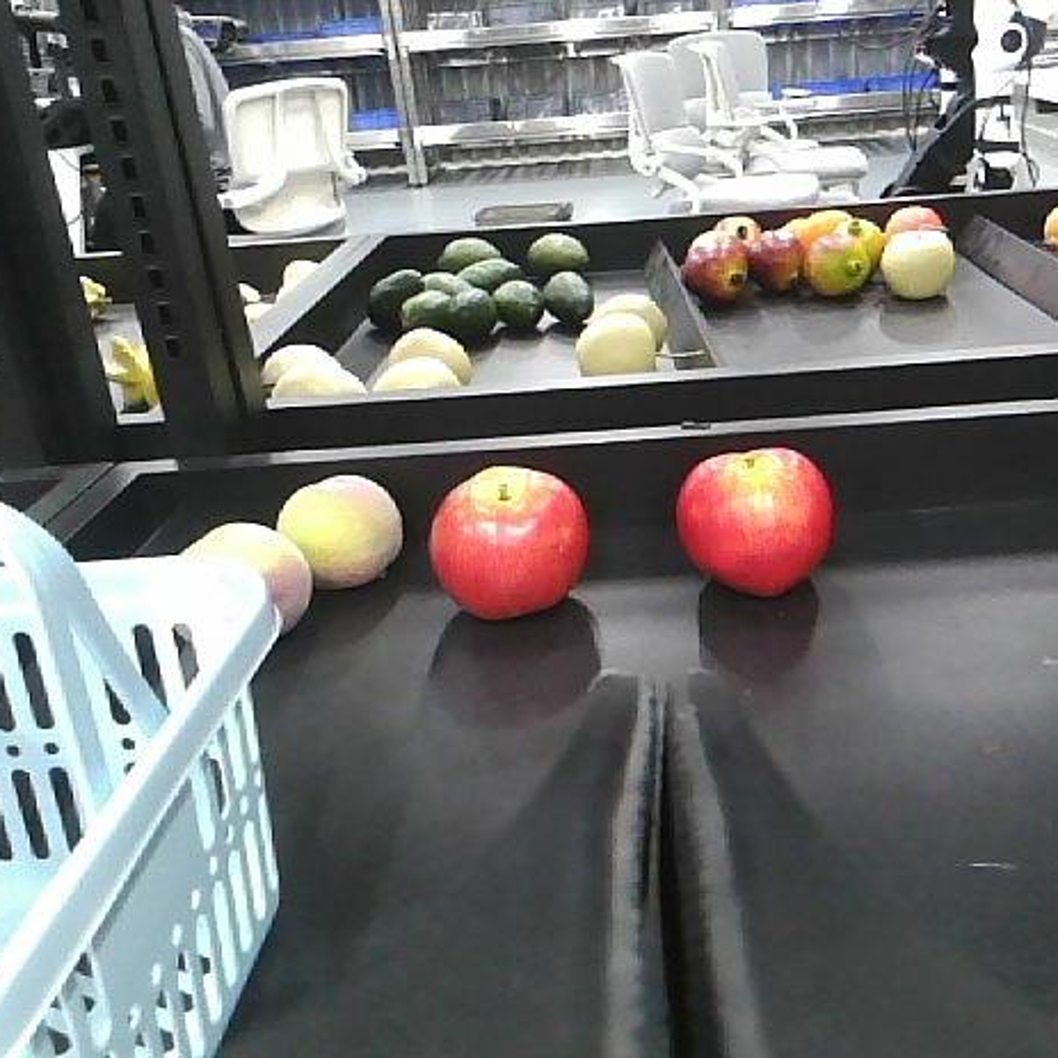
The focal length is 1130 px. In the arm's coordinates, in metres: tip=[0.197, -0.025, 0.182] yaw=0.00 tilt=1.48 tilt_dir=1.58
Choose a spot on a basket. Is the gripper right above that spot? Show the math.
Basket: at (106, 887)
Going straight down, the gripper lands: below the picture
Gap right in the picture ≈ -0.152 m
Gap up in the picture ≈ 0.132 m
Picture right, in the arm's axes = (cos(yaw), sin(yaw)) = (cos(0.00), sin(0.00)) = (1.000, 0.000)
Picture up, in the arm's axes = (-sin(yaw), cos(yaw)) = (0.000, 1.000)
Move = gap right * picture right + gap up * picture up = -0.152 * (1.000, 0.000) + 0.132 * (0.000, 1.000) = (-0.152, 0.132) m
Target = tip + move = (0.197, -0.025) + (-0.152, 0.132) = (0.045, 0.107) m
Distance to move = sqrt((-0.152)^2 + 0.132^2) = 0.201 m
Lined up (within 0.02 m)? 0.201 >= 0.02, so no
